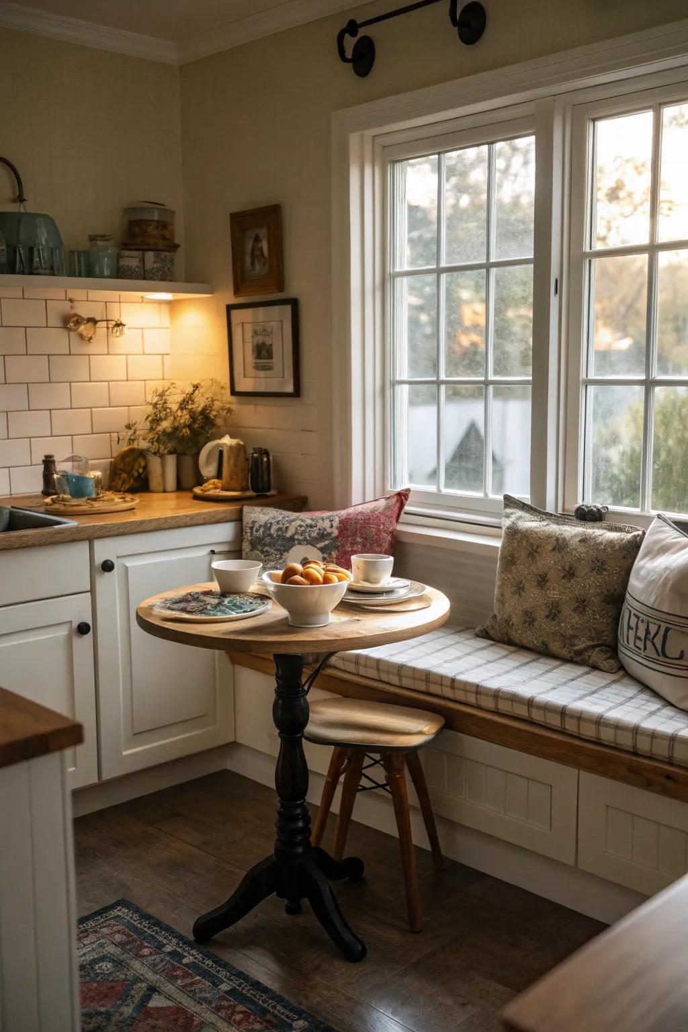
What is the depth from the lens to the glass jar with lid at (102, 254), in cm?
378.3
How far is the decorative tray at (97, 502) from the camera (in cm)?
344.9
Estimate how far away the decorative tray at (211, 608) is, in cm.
244.9
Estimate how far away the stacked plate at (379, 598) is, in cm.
254.5
